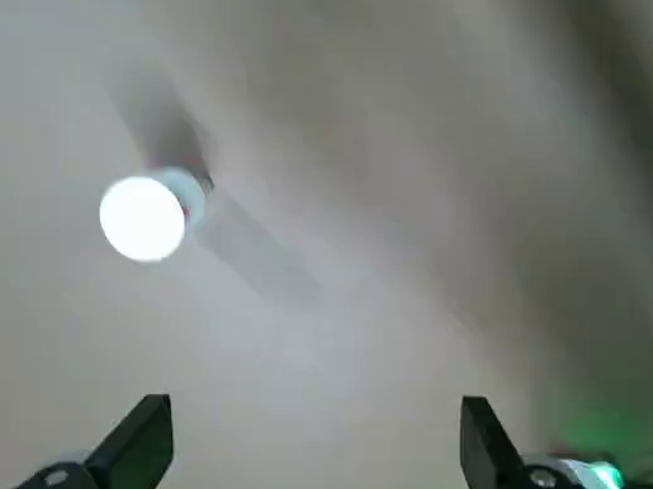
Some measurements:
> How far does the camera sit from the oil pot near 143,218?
14.4 inches.
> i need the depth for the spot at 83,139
20.4 inches.
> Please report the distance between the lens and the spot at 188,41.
20.0 inches.
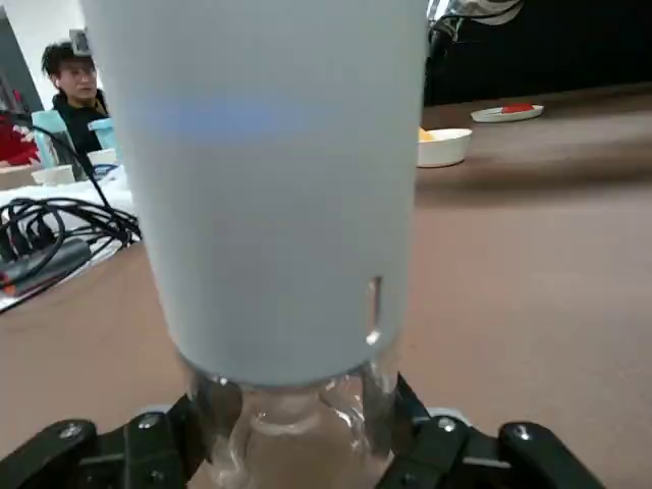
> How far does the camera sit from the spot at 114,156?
41.3 inches.
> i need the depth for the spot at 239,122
2.4 inches.
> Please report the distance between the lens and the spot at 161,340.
11.4 inches.
